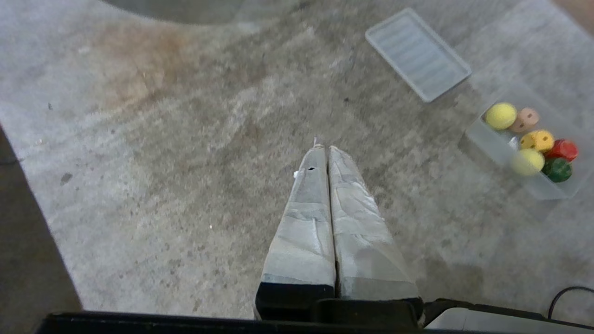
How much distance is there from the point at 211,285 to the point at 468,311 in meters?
0.451

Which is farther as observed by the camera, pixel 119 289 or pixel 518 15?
pixel 518 15

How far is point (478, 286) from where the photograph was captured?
2.116 feet

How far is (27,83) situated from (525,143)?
1.209m

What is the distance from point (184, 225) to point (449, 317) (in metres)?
0.507

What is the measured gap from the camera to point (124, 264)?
0.601 m

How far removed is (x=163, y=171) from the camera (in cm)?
66.7

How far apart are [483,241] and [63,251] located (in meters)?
0.895

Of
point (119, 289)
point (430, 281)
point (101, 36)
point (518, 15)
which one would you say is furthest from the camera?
point (518, 15)

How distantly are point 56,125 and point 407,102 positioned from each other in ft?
2.767

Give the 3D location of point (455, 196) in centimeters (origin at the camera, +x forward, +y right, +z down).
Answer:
(70.6, 37.6, 5.7)

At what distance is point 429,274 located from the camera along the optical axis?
644mm

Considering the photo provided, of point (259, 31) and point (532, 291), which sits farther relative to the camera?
point (259, 31)

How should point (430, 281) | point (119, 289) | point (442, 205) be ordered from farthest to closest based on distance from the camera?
1. point (442, 205)
2. point (430, 281)
3. point (119, 289)

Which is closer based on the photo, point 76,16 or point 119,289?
point 119,289

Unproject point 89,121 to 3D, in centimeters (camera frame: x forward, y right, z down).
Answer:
(69.1, -47.8, -11.8)

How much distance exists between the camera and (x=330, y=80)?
0.779m

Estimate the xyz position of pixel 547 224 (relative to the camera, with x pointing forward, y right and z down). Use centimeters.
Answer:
(70.2, 59.3, 12.3)

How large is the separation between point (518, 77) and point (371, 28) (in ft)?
1.433

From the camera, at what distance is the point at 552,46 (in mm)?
884

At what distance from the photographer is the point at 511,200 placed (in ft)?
2.343

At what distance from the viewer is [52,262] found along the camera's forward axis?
23.25 inches

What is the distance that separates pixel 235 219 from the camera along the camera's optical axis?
2.121 feet
